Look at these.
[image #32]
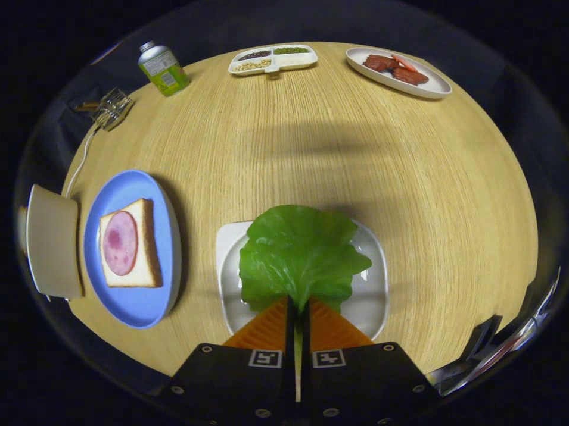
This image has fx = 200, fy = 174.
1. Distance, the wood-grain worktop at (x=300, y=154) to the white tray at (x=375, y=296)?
It comes to 16.9 centimeters.
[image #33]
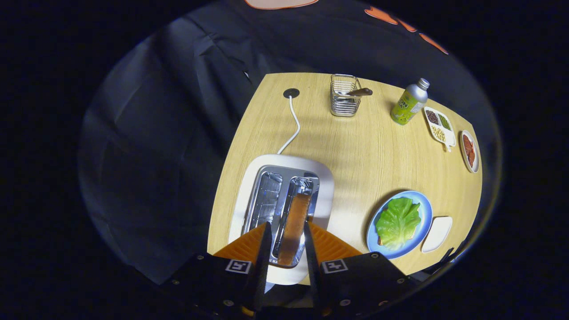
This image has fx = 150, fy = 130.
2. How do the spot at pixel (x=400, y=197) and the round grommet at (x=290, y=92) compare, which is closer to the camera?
The spot at pixel (x=400, y=197), it seems.
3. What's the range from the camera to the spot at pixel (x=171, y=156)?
46.7 centimeters.
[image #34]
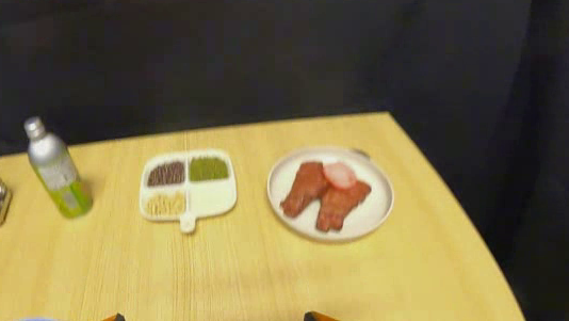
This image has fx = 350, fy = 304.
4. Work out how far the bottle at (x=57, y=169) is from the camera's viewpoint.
About 42.7 centimeters from the camera.
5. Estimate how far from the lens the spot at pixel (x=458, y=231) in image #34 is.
Maybe 48.5 centimeters.
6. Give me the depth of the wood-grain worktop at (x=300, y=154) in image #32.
18.8 centimeters.
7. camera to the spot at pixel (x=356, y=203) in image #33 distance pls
Roughly 30.8 centimeters.
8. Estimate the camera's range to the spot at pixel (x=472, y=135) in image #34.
That's 79.7 centimeters.
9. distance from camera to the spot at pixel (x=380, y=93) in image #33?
I'd say 37.3 centimeters.
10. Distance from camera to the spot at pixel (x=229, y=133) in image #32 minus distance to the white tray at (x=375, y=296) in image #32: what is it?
By about 7.2 centimeters.
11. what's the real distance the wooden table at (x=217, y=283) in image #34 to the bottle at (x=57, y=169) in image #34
About 29.8 centimeters, straight-line.
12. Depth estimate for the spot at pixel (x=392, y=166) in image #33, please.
The camera is 31.0 centimeters from the spot at pixel (x=392, y=166) in image #33.
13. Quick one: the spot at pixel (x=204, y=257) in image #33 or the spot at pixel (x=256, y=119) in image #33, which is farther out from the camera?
It's the spot at pixel (x=256, y=119) in image #33.
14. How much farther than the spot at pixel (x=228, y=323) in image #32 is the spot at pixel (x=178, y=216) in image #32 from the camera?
Roughly 4.2 centimeters.
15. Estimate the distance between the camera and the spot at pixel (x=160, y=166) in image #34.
The camera is 59.7 centimeters from the spot at pixel (x=160, y=166) in image #34.
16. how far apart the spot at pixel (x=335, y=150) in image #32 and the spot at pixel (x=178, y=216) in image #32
Roughly 18.2 centimeters.
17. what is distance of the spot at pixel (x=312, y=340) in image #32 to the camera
I'd estimate 7.9 centimeters.
